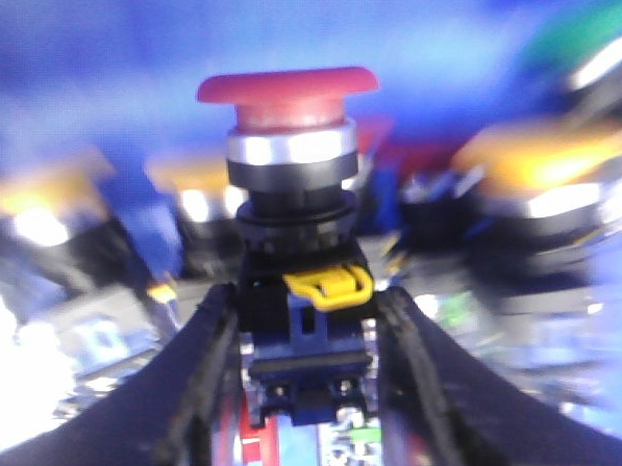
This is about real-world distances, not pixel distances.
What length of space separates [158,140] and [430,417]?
0.128 m

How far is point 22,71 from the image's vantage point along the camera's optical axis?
0.159 meters

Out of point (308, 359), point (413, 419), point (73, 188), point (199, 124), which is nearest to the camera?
point (413, 419)

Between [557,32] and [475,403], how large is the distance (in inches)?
5.90

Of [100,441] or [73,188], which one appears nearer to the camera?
[100,441]

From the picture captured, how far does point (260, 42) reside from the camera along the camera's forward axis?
16.8cm

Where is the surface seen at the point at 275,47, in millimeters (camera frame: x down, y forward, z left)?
(-62, 169, 12)

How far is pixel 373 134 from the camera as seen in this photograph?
0.174 metres

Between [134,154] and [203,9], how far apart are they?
5.2 cm

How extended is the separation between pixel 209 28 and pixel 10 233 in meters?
0.090

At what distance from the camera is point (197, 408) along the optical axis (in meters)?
0.074

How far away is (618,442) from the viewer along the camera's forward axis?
0.064m

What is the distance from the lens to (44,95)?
0.529 ft

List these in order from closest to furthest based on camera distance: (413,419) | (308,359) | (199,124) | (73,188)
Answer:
(413,419) → (308,359) → (73,188) → (199,124)

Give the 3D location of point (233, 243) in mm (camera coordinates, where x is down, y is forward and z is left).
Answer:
(3, 156, 23)

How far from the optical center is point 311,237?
109mm

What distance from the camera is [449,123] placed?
177 mm

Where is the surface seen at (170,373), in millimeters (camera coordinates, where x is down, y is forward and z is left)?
(22, 81, 22)

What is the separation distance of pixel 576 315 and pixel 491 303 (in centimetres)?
2.4

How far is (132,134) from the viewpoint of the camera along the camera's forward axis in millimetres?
168

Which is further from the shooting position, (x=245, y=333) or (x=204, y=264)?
(x=204, y=264)

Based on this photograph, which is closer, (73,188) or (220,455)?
(220,455)

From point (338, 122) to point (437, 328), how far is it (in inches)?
1.81
